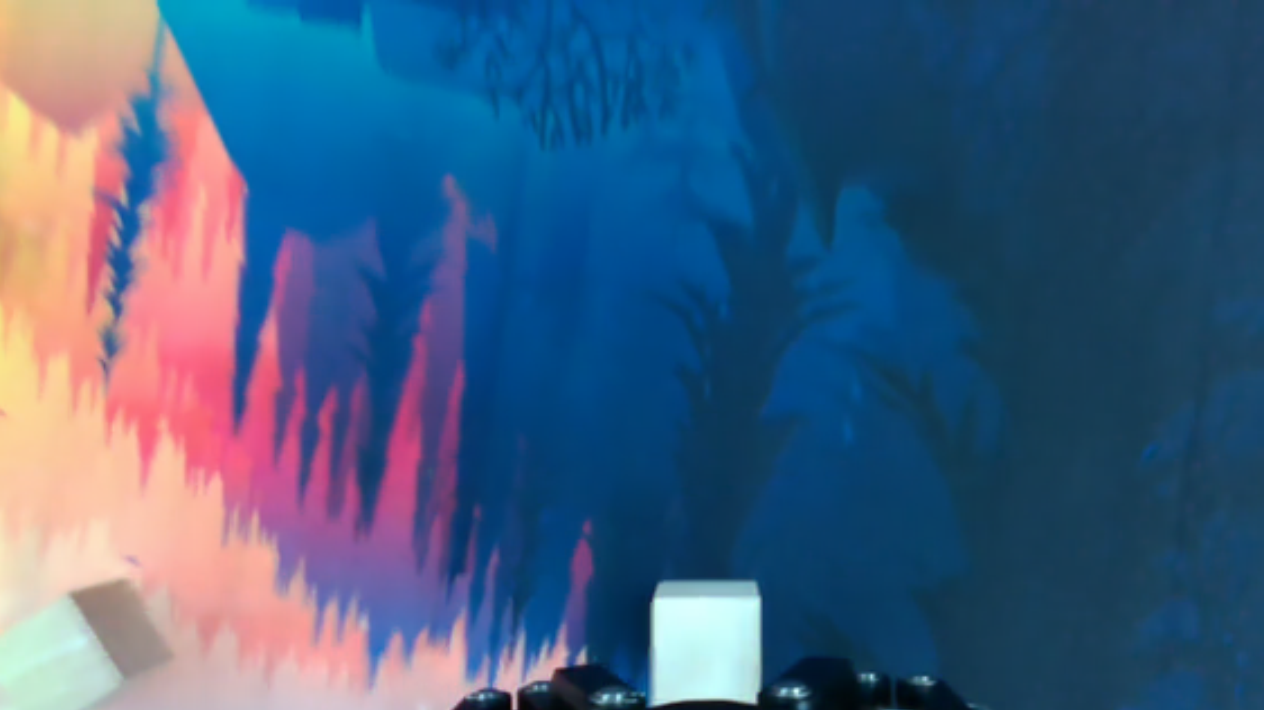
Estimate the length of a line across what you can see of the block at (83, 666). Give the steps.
Physical size ~ 3.0 cm
Edge pixels: (48, 608), (103, 700)
Size in the image = sqrt((103 - 48)**2 + (700 - 608)**2) = 107 px
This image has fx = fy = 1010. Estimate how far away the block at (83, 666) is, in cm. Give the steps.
Distance = focal length * physical size / size in the image = 1010 * 3.0 / 107 = 28.3 cm
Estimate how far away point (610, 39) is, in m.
0.32
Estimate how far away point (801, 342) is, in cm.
31.7
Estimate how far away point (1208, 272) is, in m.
0.32
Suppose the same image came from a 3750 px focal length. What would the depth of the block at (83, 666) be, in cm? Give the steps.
Distance = focal length * physical size / size in the image = 3750 * 3.0 / 107 = 105.1 cm
